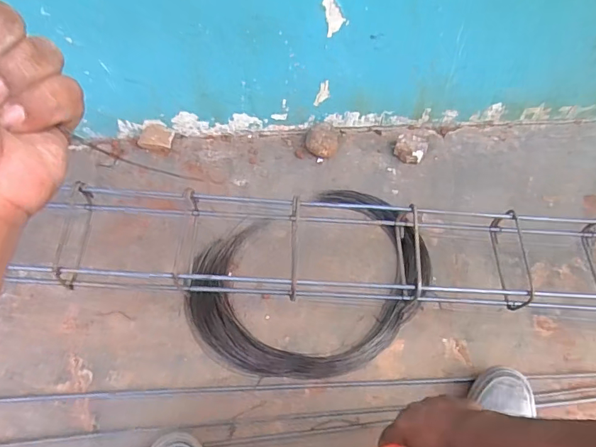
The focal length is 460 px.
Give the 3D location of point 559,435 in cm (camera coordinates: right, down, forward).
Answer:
(22.5, 18.2, 39.3)

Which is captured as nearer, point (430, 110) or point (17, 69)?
point (17, 69)

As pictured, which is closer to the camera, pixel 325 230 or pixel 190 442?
pixel 190 442

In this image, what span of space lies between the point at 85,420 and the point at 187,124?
583 millimetres

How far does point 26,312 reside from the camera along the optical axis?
0.819 m

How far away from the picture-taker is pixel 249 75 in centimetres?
87.7

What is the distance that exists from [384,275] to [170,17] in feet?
1.935

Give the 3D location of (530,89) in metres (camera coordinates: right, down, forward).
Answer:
(0.478, -0.275, 0.942)

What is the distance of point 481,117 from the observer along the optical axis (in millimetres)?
1003

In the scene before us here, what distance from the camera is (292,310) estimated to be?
828 mm

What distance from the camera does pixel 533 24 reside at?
0.803 metres

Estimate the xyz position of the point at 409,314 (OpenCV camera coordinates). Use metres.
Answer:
(0.195, 0.158, 0.804)

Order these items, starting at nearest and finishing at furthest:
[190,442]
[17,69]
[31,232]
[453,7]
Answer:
[17,69] → [190,442] → [453,7] → [31,232]

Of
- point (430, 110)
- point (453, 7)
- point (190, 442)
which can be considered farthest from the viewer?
point (430, 110)

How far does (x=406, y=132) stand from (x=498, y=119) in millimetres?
207

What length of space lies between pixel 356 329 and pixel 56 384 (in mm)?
508

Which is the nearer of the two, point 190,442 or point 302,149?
point 190,442

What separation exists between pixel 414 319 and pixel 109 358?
1.742 feet

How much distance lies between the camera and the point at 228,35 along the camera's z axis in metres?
0.817

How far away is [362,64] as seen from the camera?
0.862 meters

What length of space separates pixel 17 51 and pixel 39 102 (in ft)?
0.089

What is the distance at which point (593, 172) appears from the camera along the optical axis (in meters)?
0.966

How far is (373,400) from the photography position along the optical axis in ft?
2.471
